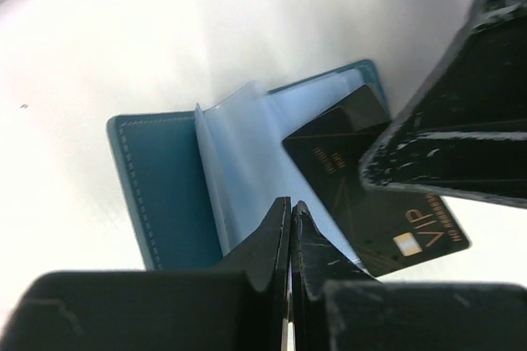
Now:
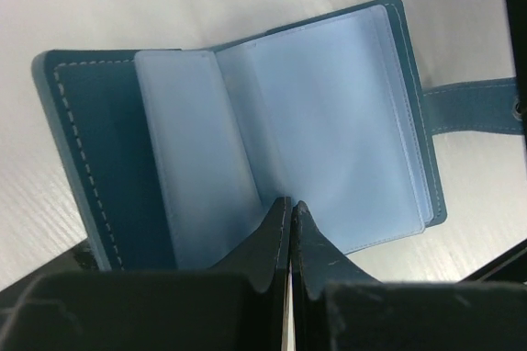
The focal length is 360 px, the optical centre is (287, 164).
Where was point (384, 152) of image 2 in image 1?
hidden
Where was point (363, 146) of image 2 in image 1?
hidden
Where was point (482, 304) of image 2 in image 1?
on the gripper
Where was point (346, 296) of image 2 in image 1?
on the gripper
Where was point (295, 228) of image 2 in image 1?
on the gripper
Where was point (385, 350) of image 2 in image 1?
on the gripper
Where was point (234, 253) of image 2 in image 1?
on the gripper
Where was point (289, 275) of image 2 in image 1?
on the gripper
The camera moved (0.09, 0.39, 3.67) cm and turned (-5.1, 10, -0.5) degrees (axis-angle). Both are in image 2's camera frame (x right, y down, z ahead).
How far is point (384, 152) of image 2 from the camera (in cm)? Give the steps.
Match in image 1: hidden, so can't triangulate
Depth by eye ≈ 15.1 cm
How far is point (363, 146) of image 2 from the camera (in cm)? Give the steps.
Match in image 1: hidden, so can't triangulate
Depth by eye ≈ 14.9 cm
